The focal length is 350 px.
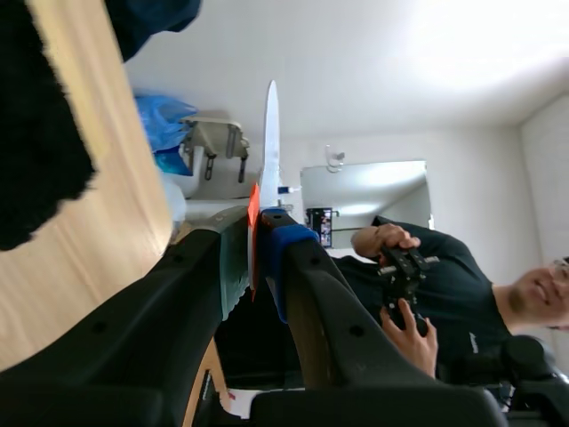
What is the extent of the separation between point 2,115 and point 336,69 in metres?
1.748

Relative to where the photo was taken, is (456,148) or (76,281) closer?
(76,281)

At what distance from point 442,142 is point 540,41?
3.302 feet

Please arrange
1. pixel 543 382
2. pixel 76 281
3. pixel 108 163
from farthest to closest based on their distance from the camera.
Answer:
1. pixel 543 382
2. pixel 108 163
3. pixel 76 281

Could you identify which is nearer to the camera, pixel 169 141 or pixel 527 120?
pixel 169 141

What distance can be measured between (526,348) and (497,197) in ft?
6.687

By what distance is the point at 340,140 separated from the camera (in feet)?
8.509

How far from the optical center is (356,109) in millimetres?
2154

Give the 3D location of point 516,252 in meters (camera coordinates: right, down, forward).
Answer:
(1.580, 0.285, 2.407)

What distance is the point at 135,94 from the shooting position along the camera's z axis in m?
1.832

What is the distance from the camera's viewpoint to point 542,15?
1.387 metres

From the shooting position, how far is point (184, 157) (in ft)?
7.036

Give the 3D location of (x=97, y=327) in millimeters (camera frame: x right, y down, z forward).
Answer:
(-36, 22, 64)

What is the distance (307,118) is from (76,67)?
197.5 cm

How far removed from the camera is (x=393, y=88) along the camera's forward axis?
1911mm

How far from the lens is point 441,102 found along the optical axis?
6.833 feet

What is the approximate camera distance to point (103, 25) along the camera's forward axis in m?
0.397
